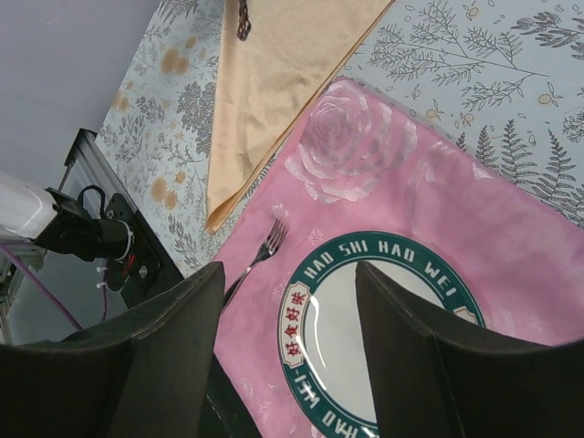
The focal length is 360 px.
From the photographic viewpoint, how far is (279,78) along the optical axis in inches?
17.64

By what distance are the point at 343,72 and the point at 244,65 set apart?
16.1 centimetres

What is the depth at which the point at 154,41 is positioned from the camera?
633 mm

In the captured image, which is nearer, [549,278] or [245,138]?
[549,278]

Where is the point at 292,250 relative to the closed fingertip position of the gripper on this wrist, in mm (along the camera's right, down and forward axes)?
(2, 12, 252)

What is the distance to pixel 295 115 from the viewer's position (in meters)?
0.424

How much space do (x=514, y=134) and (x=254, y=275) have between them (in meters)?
0.300

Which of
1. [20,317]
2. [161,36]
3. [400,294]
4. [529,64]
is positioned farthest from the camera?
[20,317]

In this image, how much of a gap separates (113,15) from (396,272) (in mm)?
673

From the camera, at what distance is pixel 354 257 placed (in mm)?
346

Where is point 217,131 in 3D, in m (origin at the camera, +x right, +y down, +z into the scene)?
(-0.102, -0.125, 0.490)

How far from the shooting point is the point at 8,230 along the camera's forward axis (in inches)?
17.57

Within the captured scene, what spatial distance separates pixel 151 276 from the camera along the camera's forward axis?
1.797 feet

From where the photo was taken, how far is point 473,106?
0.315 meters

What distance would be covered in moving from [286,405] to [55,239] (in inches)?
14.75

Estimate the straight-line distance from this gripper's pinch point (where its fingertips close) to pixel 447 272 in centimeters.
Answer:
19.1

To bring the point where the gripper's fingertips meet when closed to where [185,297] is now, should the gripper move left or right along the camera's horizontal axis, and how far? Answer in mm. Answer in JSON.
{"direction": "left", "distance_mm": 28}

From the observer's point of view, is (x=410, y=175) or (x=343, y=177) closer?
(x=410, y=175)

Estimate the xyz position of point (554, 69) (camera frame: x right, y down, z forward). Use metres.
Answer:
(0.209, -0.122, 0.282)

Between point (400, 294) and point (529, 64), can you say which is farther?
point (529, 64)

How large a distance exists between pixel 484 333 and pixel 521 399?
3.1cm

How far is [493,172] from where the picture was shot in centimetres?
28.1

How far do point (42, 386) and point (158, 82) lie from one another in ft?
2.136

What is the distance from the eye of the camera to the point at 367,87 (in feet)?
1.238

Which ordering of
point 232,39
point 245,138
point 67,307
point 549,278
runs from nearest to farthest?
point 549,278 < point 245,138 < point 232,39 < point 67,307

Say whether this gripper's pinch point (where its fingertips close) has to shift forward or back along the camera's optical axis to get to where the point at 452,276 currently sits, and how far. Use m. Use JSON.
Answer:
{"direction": "forward", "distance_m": 0.138}

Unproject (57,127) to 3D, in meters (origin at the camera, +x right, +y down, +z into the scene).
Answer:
(-0.477, -0.194, 0.718)
